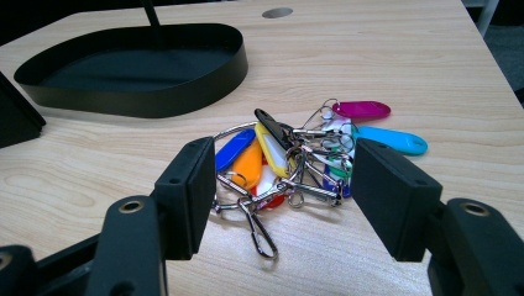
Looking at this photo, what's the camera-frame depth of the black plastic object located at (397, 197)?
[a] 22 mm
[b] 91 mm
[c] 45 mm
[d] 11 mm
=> b
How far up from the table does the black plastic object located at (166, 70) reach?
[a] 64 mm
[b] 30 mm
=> b
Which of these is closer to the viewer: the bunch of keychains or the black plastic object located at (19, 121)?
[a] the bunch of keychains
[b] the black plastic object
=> a
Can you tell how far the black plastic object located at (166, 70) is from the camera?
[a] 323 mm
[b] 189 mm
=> a
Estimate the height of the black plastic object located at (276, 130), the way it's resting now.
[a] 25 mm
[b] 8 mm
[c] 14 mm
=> a
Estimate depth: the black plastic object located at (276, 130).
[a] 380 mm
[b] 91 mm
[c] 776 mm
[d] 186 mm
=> d
